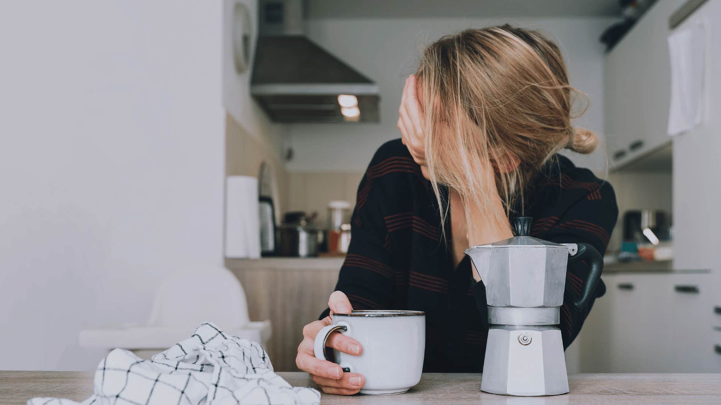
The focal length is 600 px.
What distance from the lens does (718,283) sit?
1.92m

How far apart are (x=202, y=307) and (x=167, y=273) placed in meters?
0.39

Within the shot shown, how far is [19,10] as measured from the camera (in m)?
1.72

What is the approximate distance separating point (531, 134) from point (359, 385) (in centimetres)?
45

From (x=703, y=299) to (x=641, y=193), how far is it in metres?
1.37

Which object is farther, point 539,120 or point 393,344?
point 539,120

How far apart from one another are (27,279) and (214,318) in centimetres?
60

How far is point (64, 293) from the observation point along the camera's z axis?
5.83 ft

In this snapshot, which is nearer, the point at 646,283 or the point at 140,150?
the point at 140,150

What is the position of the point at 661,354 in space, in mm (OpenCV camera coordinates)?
(1122, 569, 2248)

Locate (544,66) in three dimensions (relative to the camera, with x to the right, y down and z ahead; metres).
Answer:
(0.24, -0.18, 0.78)

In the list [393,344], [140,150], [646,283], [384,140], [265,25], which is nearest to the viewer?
[393,344]

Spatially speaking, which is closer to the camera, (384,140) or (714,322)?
(714,322)

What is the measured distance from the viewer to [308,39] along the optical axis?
111 inches

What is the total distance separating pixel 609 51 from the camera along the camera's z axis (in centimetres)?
322

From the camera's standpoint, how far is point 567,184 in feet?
3.09

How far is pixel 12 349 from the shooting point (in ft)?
5.45

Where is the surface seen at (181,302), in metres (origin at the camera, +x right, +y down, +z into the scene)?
(-0.46, 0.26, 1.55)

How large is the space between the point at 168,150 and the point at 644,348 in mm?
1938

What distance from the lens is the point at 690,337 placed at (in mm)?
2054

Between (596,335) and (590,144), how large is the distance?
6.76 ft

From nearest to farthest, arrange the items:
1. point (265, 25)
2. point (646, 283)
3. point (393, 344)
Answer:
point (393, 344) → point (646, 283) → point (265, 25)

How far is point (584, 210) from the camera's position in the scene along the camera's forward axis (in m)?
0.86
